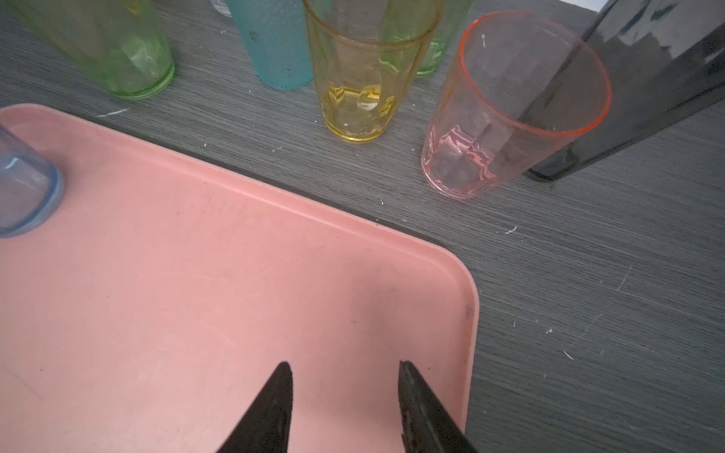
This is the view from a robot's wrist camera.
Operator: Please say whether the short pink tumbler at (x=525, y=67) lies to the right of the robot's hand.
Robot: yes
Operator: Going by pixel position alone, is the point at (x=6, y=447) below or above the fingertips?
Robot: below
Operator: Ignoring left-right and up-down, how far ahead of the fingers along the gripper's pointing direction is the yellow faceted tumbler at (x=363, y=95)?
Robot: approx. 12.7 cm
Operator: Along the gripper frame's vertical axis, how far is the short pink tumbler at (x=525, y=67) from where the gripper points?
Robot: 10.2 cm up
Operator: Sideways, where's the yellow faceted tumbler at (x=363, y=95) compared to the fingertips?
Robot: 1.2 cm right
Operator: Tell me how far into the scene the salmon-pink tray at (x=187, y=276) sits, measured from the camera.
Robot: approx. 17.3 cm
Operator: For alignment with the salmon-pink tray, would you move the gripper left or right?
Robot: left
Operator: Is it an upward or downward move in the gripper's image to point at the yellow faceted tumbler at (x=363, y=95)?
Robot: up
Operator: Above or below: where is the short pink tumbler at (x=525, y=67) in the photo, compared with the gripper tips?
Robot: above
